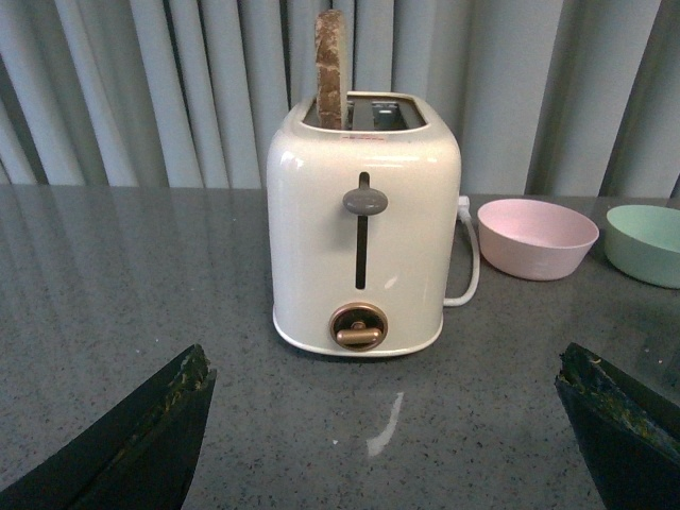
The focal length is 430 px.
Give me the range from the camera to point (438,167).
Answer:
approx. 24.5 cm
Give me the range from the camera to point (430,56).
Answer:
approx. 53.8 cm
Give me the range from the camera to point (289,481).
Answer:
approx. 23.3 cm
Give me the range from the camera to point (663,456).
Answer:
approx. 7.1 cm
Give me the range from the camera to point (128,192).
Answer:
approx. 62.5 cm
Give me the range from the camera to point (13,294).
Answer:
approx. 39.1 cm
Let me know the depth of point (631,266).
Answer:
approx. 42.1 cm
